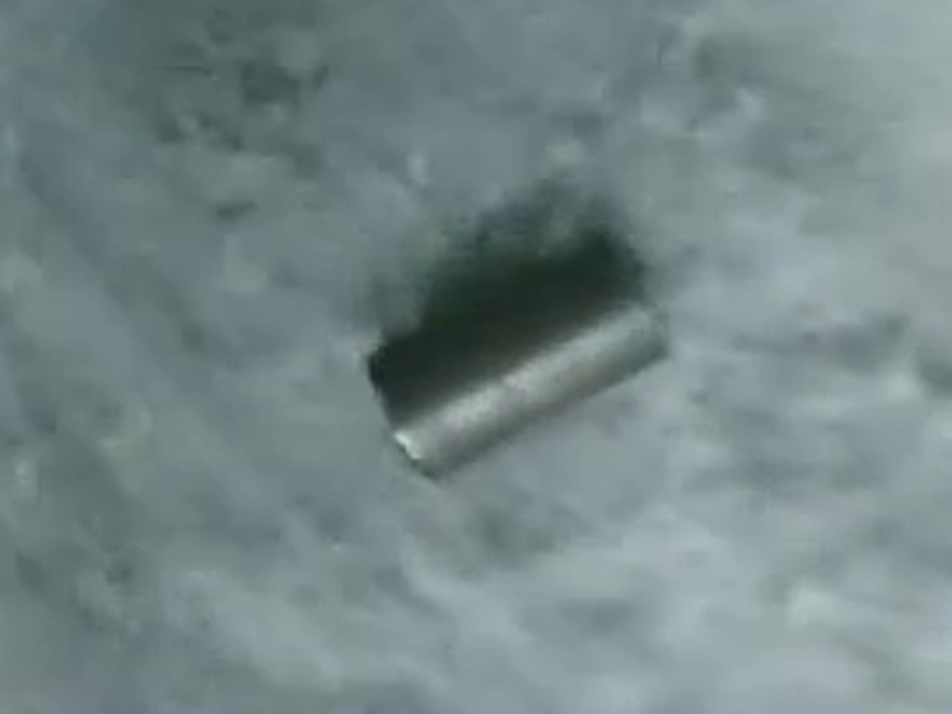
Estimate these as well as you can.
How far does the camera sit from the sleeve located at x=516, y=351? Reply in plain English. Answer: The camera is separated from the sleeve located at x=516, y=351 by 190mm.
